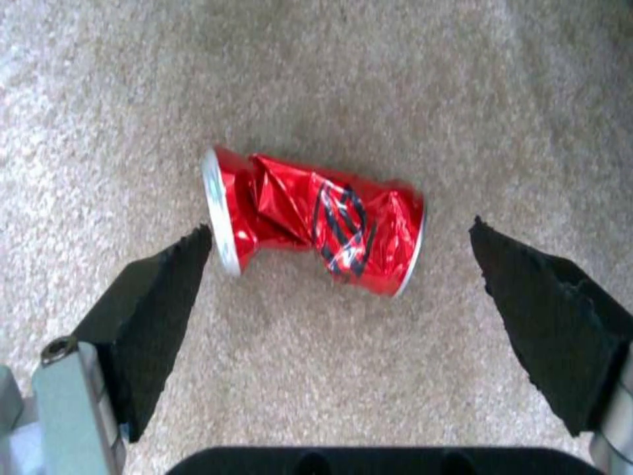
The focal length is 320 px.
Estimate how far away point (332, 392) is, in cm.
20.9
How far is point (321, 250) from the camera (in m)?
0.177
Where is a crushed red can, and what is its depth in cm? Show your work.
Pixel: (317, 218)
Endpoints: (207, 206), (421, 248)
Size in the image = sqrt((421 - 207)^2 + (248 - 206)^2) = 218 px
True size: about 11.0 cm
Depth = focal length * true size / size in the image = 320 * 11.0 / 218 = 16.1 cm
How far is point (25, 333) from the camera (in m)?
0.175
